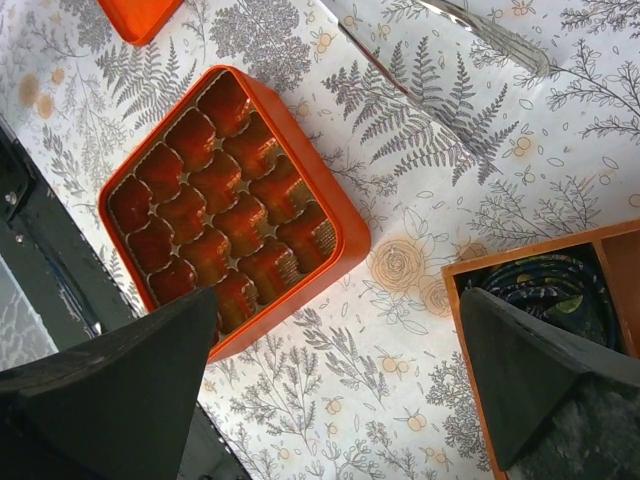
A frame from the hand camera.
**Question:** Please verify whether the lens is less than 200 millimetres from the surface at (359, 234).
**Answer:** no

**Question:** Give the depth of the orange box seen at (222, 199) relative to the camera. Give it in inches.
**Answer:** 14.1

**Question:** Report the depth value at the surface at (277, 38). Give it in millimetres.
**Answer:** 384

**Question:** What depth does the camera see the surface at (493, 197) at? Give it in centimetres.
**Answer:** 30.2

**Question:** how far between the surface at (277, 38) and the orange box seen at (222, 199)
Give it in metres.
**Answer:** 0.153

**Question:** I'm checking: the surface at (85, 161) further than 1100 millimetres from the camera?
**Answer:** no

